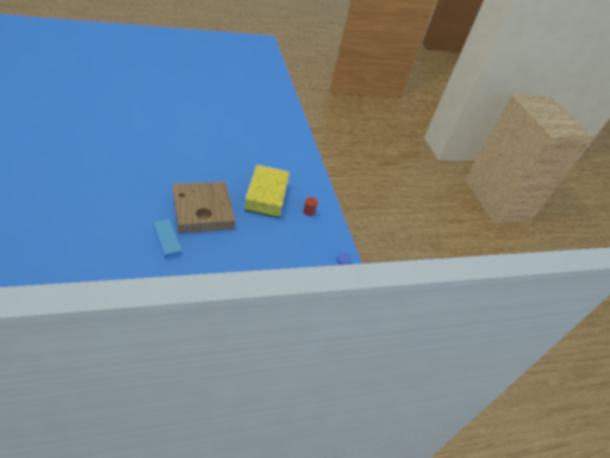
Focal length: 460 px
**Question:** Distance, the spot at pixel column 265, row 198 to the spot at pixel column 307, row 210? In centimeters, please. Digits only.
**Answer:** 9

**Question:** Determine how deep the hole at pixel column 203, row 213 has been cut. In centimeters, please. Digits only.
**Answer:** 2

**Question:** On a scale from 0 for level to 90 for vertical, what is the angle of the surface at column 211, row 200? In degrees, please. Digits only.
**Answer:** 0

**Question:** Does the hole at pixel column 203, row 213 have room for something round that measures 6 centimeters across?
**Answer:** nope

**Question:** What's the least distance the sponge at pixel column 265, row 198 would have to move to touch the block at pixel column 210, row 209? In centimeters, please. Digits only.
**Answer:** 3

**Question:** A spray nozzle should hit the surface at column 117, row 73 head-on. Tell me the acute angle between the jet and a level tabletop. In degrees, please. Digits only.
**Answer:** 90

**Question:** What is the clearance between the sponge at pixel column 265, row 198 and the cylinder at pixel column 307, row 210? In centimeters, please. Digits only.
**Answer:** 4

